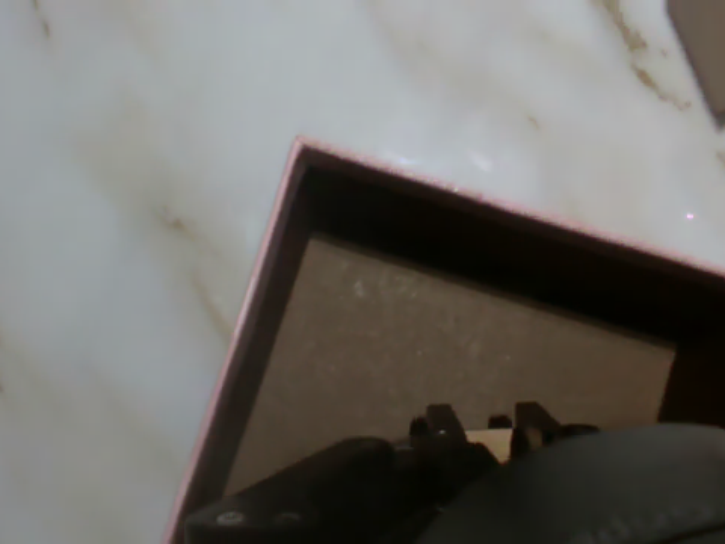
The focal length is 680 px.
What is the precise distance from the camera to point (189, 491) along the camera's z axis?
17.7cm

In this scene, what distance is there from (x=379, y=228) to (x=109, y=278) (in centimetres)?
10.2

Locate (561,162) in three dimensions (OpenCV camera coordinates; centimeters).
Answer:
(7.6, -4.2, 26.1)

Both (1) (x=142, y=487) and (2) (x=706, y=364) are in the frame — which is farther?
(1) (x=142, y=487)

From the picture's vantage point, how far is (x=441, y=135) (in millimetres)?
262

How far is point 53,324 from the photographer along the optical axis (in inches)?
9.96

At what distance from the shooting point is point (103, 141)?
260 millimetres

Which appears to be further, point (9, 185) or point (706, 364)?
point (9, 185)

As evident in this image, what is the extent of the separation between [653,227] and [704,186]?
0.026 metres

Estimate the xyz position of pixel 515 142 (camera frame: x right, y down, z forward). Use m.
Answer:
(0.059, -0.050, 0.262)

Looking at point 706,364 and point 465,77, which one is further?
point 465,77

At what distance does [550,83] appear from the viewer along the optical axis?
265 millimetres

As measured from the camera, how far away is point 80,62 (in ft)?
0.863

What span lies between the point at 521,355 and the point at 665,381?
53mm

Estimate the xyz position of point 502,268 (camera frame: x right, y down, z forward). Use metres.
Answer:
(0.049, -0.001, 0.239)

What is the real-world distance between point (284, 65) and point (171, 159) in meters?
0.056

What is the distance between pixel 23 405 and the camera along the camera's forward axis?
250 millimetres

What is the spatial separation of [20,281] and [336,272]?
0.379 ft

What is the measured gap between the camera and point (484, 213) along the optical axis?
0.616 ft

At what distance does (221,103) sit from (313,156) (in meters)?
0.090

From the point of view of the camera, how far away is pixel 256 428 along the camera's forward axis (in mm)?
249
